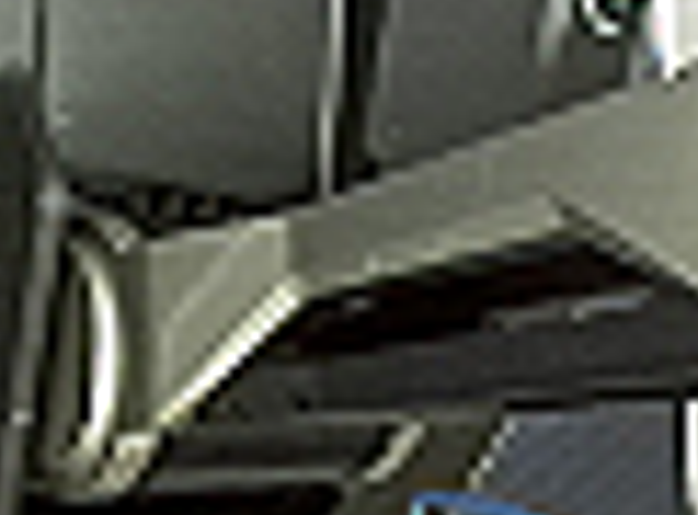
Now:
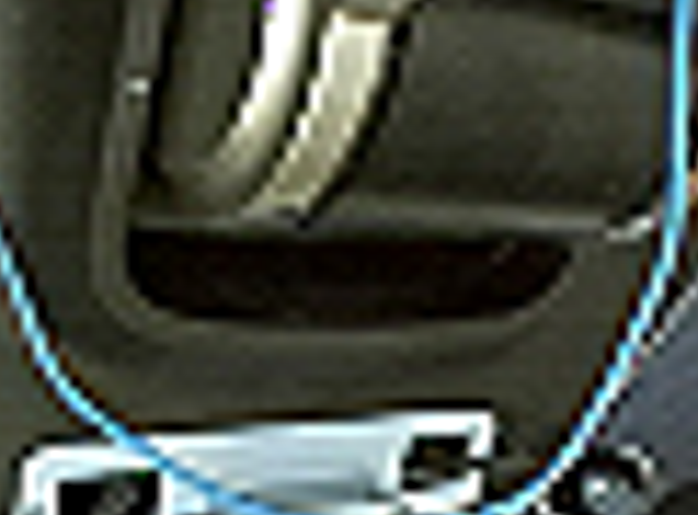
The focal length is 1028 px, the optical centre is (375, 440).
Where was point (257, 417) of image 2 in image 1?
out of view
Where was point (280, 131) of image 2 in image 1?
[106, 444]
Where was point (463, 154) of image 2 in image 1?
[232, 442]
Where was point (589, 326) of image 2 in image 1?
out of view
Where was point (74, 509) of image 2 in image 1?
out of view
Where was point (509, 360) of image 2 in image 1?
out of view
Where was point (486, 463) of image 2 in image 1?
out of view
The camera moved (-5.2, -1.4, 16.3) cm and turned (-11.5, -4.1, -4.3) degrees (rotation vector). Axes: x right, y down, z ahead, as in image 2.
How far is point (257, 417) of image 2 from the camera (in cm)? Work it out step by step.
Same point in image 1: out of view, so can't triangulate
Estimated depth ≈ 39.8 cm
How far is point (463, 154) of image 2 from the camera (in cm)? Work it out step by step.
Same point in image 1: (232, 442)
Lens distortion: small
Corrected for the turn = (232, 442) rotated by (11.5, 4.1, 4.3) degrees = (312, 226)
Disparity in x = 312 - 463 = -151 px
Pixels from centre = 312 - 375 = -63 px
Depth = (focal length · move right - pixels from centre · move ahead) / disparity = (1028 · (-5.2) - (-63) · 16.3) / (-151) = (-5345.6 - (-1026.9)) / (-151) = -4318.7 / (-151) = 28.6 cm
